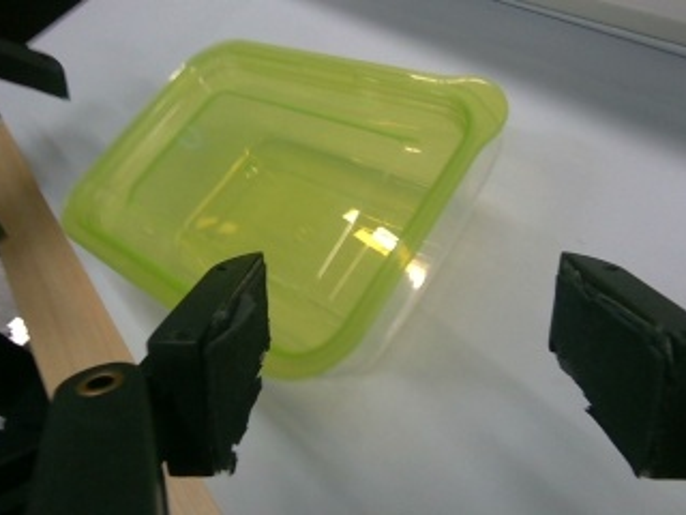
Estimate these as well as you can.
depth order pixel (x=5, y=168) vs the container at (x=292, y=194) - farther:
pixel (x=5, y=168)
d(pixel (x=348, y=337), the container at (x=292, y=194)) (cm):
8.8
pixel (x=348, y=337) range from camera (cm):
16.6
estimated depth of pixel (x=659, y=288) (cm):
14.7
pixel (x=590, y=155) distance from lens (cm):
17.8
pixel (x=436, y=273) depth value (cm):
17.9
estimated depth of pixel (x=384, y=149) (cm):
21.8
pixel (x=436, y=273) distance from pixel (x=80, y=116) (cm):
28.4
